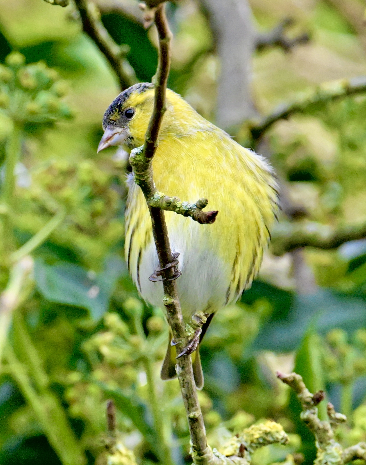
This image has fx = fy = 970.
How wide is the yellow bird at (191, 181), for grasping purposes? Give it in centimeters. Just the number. 6.9
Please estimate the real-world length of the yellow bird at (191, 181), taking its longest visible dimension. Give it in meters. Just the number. 0.131
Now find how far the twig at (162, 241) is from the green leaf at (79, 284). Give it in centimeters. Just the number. 15.7
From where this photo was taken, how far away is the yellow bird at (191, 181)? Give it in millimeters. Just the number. 406
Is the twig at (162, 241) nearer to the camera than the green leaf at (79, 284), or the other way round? twig
